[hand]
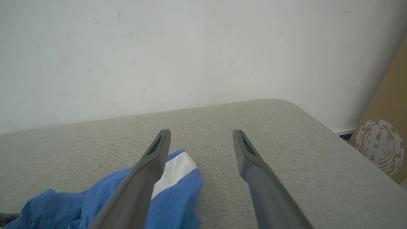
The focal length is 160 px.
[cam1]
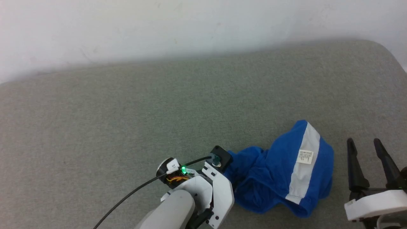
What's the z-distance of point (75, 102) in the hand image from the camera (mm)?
534 mm
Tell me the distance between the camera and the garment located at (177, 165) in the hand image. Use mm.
215 mm
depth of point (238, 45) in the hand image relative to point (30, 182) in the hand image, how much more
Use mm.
230 mm
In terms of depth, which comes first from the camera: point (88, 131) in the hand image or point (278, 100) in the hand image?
point (88, 131) in the hand image
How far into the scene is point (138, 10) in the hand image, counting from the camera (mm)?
415 mm
